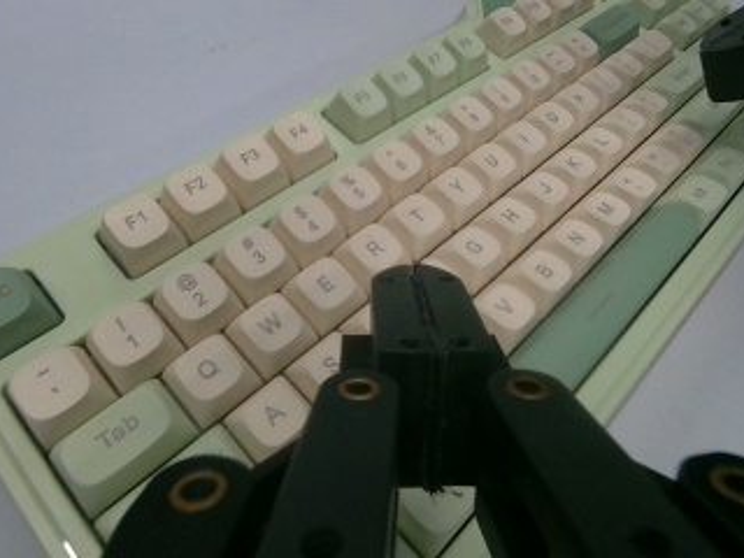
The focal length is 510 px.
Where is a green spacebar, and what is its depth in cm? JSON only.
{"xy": [591, 317], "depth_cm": 14.3}
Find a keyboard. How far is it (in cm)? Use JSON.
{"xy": [526, 159], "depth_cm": 17.7}
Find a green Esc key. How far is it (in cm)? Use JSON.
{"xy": [3, 308], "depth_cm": 11.9}
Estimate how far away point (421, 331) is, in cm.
7.8
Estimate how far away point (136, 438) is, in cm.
11.1
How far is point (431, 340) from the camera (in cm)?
7.6
